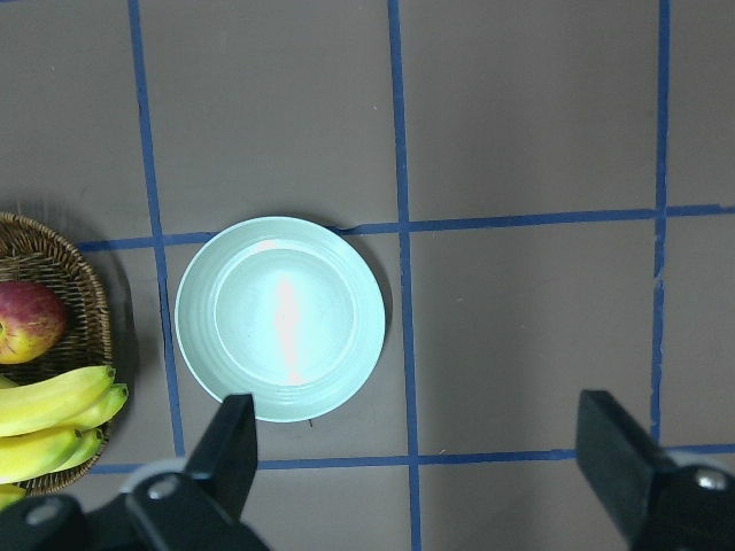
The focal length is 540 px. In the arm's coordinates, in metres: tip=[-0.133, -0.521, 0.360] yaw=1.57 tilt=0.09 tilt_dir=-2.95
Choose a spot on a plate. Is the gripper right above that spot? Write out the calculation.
Plate: at (279, 315)
Going straight down, the gripper lands at: (404, 271)
Error right in the picture ≈ -0.121 m
Error up in the picture ≈ -0.041 m
Picture right, in the arm's axes = (cos(yaw), sin(yaw)) = (cos(1.57), sin(1.57)) = (0.001, 1.000)
Picture up, in the arm's axes = (-sin(yaw), cos(yaw)) = (-1.000, 0.001)
Move = error right * picture right + error up * picture up = -0.121 * (0.001, 1.000) + (-0.041) * (-1.000, 0.001) = (0.041, -0.121) m
Goal = tip + move = (-0.133, -0.521) + (0.041, -0.121) = (-0.092, -0.642) m
Distance to move = sqrt(0.041^2 + (-0.121)^2) = 0.128 m
Lined up (within 0.02 m)? 0.128 >= 0.02, so no
